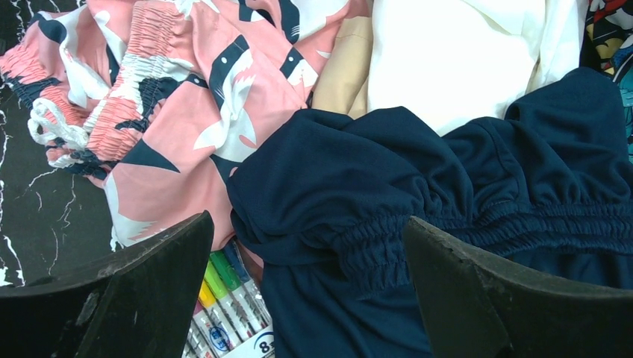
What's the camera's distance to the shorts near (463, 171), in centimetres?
23.1 cm.
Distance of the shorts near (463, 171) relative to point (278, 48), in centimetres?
18.1 cm.
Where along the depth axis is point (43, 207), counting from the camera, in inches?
10.5 in.
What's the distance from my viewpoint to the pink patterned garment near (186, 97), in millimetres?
241 mm.
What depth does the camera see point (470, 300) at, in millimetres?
87 mm.
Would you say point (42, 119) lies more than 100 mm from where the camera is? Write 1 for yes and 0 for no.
1
